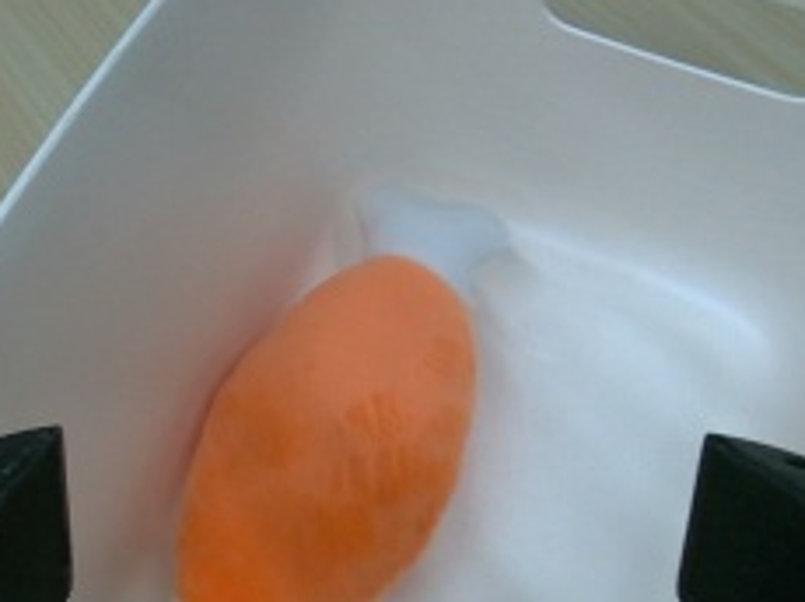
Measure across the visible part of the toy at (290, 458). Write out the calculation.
Real size: about 7.1 cm
Edge pixels: (208, 420), (433, 525)
Apparent size = sqrt((433 - 208)^2 + (525 - 420)^2) = 248 px
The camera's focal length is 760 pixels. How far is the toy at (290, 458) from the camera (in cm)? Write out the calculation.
Distance = focal length * real size / apparent size = 760 * 7.1 / 248 = 21.8 cm
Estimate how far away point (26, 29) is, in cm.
34.8
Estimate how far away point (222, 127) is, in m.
0.19
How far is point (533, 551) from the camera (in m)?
0.25
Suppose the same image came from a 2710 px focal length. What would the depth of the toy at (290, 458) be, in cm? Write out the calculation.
Distance = focal length * real size / apparent size = 2710 * 7.1 / 248 = 77.6 cm
